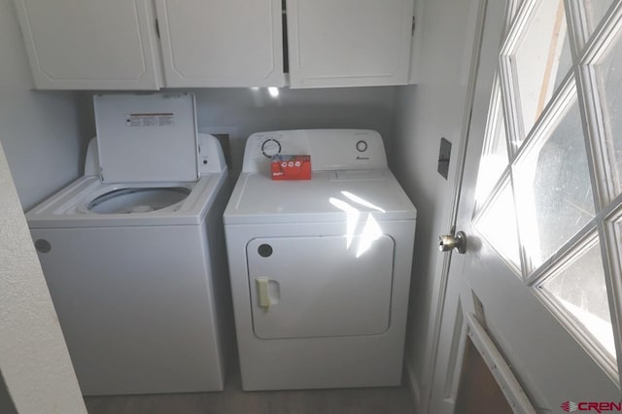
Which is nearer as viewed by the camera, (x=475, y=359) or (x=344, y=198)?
(x=475, y=359)

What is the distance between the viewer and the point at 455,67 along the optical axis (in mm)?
1250

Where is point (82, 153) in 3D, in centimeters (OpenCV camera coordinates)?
(-116, -27, 201)

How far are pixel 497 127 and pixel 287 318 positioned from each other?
110cm

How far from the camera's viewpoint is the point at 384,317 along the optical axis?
168 cm

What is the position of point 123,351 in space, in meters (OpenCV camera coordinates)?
(-0.81, 0.62, 1.71)

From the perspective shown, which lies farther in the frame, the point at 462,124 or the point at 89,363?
the point at 89,363

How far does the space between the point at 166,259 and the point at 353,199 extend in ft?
2.51

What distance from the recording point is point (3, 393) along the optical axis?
0.54 meters

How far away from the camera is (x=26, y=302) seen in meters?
0.57

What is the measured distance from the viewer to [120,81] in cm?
161

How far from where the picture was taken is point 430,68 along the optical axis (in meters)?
1.50

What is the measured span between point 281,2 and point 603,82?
1.23 m

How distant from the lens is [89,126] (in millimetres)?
2055

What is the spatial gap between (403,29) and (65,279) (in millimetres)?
1657

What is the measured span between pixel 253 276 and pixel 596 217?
119cm

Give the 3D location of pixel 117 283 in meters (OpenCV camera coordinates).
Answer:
(-0.77, 0.30, 1.57)

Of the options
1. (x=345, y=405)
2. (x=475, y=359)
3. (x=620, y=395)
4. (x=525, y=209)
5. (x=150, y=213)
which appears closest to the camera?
(x=620, y=395)

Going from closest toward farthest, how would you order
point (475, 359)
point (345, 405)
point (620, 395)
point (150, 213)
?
point (620, 395), point (475, 359), point (150, 213), point (345, 405)

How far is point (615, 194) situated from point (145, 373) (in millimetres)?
1849

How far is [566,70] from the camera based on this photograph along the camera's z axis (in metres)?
0.72

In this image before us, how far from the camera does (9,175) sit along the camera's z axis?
1.79 ft

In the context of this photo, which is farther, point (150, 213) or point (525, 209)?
point (150, 213)
